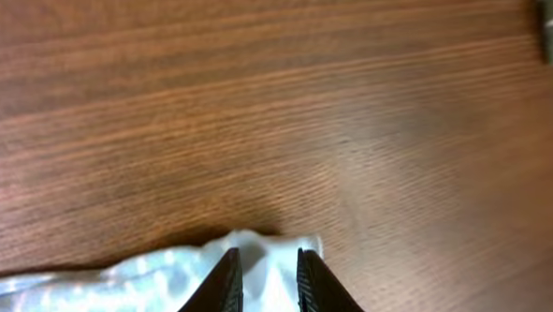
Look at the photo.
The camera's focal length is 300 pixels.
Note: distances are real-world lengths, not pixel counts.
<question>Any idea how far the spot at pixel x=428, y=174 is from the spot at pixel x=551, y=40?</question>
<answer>A straight line from the spot at pixel x=428, y=174 to the spot at pixel x=551, y=40 would be 11.8 cm long.</answer>
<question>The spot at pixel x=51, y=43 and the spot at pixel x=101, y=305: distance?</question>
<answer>The distance separating the spot at pixel x=51, y=43 and the spot at pixel x=101, y=305 is roughly 9.9 cm.</answer>
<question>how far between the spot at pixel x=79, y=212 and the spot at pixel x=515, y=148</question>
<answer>Measured in 3D, the distance from the spot at pixel x=79, y=212 to the spot at pixel x=515, y=148 is 23.4 cm.</answer>
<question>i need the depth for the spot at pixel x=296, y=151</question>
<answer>The spot at pixel x=296, y=151 is at a depth of 14.1 cm.</answer>
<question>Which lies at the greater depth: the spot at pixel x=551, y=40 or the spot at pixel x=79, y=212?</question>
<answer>As for the spot at pixel x=551, y=40 and the spot at pixel x=79, y=212, the farther away is the spot at pixel x=551, y=40.</answer>
